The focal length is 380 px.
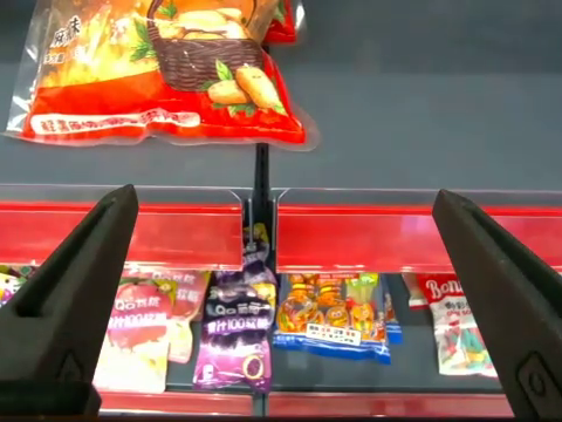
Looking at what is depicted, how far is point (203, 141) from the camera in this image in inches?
8.30

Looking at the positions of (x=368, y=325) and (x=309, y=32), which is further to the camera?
(x=368, y=325)

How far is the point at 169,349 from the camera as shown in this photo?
1.612ft

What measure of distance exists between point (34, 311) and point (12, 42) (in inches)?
11.65

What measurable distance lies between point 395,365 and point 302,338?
12.2 centimetres

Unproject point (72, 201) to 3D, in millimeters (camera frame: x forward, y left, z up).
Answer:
(190, 107, 5)

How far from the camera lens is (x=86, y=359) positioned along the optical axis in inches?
3.23

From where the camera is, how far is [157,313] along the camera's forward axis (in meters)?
0.507

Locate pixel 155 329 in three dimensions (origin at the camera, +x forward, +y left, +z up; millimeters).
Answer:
(496, 167, -157)

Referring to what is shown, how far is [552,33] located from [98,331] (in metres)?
0.375

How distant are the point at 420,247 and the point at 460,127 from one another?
0.083 m

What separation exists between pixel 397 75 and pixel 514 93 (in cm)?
7.4

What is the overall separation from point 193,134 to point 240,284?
0.375 metres

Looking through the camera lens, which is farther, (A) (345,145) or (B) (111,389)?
(B) (111,389)

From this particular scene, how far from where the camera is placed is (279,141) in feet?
0.698

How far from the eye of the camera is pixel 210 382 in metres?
0.475

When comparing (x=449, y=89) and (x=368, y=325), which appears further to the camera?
(x=368, y=325)

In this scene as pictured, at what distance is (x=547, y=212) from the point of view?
196 millimetres

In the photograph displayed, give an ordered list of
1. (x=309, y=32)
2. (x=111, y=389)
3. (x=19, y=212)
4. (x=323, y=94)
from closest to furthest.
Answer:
(x=19, y=212) < (x=323, y=94) < (x=309, y=32) < (x=111, y=389)

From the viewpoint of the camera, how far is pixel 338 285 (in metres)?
0.531

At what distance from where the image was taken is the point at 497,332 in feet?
0.333

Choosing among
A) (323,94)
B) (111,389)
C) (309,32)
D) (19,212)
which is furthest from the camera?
(111,389)

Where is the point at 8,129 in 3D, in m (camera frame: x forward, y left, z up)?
(0.216, 0.159, 0.048)
